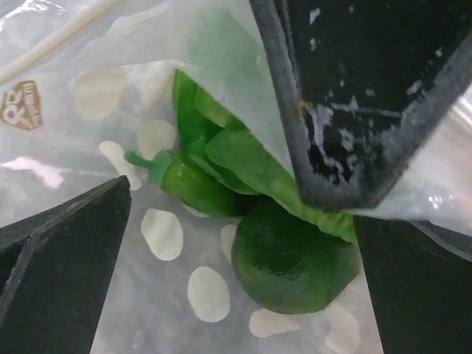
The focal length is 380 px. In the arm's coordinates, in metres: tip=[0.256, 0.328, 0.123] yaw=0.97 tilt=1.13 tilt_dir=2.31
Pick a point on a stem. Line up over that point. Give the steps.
Stem: pixel (159, 167)
Spot straight below the gripper: (195, 197)
Offset right in the image ≈ -0.018 m
Offset up in the image ≈ 0.016 m
Image right, in the arm's axes = (cos(yaw), sin(yaw)) = (cos(0.97), sin(0.97)) = (0.565, 0.825)
Image up, in the arm's axes = (-sin(yaw), cos(yaw)) = (-0.825, 0.565)
Move = offset right · image right + offset up · image up = -0.018 · (0.565, 0.825) + 0.016 · (-0.825, 0.565) = (-0.023, -0.006) m
Goal = tip + move = (0.256, 0.328) + (-0.023, -0.006) = (0.233, 0.322) m
Length of the move = √((-0.023)² + (-0.006)²) = 0.024 m
Lined up already (within 0.02 m)? 0.024 ≥ 0.02, so no
